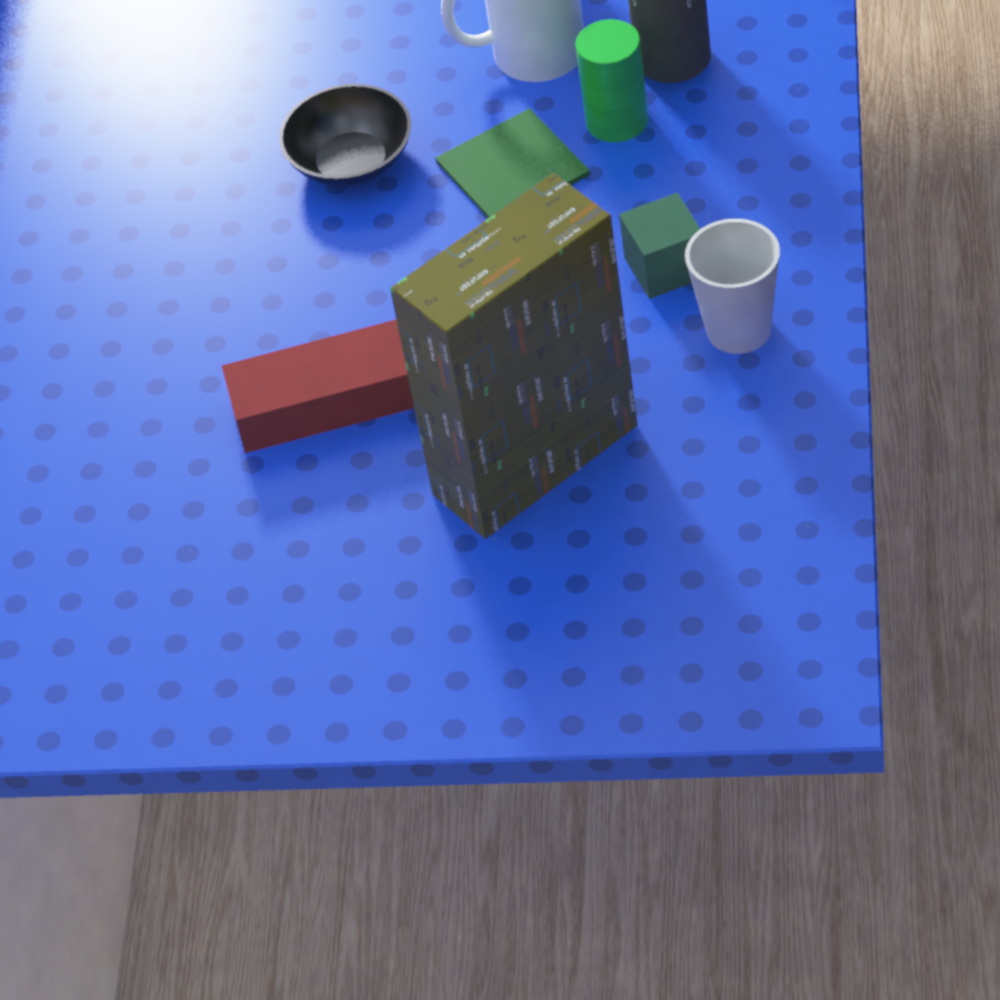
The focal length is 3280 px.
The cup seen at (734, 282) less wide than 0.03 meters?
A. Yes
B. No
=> B
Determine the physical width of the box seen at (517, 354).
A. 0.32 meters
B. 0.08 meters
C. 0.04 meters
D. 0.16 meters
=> D
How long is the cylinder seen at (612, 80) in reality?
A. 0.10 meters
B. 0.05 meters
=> A
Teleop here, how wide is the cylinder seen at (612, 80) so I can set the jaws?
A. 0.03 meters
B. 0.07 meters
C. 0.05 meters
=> C
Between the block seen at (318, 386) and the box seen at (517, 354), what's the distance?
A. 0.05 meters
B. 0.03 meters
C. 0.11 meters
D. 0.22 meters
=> D
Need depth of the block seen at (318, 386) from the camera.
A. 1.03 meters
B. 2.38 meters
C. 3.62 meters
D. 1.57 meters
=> B
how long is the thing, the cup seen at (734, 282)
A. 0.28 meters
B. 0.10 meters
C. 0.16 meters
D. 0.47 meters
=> B
